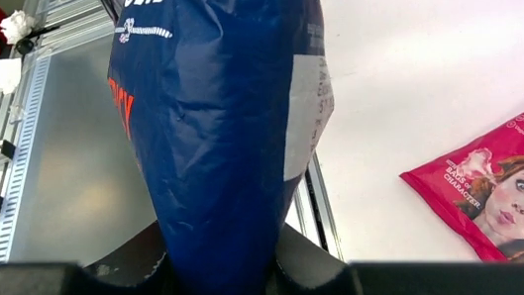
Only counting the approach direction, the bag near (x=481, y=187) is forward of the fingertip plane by 5.5 in.
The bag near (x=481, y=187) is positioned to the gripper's right.
